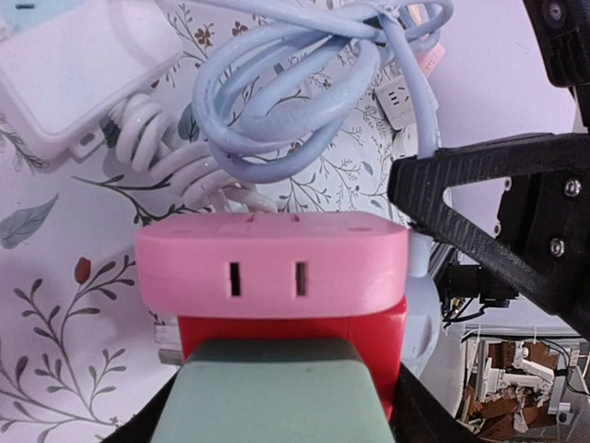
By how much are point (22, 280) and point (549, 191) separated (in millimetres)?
206

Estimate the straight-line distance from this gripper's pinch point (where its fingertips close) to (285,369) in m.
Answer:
0.04

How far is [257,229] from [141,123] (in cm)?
7.2

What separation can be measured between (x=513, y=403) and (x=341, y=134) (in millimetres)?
4639

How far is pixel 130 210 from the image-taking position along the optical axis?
133 mm

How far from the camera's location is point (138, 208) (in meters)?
0.14

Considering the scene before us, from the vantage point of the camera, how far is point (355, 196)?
0.953 ft

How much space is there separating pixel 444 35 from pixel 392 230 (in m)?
0.74

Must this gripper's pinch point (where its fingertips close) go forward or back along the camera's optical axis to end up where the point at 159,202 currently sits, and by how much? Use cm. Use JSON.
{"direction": "forward", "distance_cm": 5.3}

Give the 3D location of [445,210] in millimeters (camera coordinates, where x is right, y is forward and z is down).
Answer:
(49, 92, -2)

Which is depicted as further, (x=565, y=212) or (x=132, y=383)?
(x=132, y=383)

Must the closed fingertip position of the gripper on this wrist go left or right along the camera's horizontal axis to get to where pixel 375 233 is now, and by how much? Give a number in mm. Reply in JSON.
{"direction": "right", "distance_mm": 17}

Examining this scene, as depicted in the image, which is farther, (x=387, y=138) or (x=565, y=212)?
(x=387, y=138)

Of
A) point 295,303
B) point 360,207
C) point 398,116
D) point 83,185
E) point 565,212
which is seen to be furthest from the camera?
point 398,116

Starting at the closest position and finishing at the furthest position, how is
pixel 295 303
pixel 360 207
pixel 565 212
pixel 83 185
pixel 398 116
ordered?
pixel 295 303 → pixel 565 212 → pixel 83 185 → pixel 360 207 → pixel 398 116

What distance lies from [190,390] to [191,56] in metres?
0.17

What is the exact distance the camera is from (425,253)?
10.1 centimetres

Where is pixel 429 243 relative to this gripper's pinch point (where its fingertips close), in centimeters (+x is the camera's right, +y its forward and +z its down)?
(4.7, 0.8, -4.4)

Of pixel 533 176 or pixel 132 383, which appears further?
pixel 132 383

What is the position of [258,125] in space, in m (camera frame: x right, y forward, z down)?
(-0.010, 0.094, -0.028)

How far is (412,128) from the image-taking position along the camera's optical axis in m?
0.41

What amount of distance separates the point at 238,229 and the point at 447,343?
2.143 feet

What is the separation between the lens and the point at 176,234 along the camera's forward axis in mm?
64

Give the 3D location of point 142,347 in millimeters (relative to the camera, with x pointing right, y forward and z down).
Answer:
(-72, 130, 62)

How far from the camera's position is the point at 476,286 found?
1.581ft

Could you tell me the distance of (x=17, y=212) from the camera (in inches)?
3.64

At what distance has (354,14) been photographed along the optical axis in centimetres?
10.2
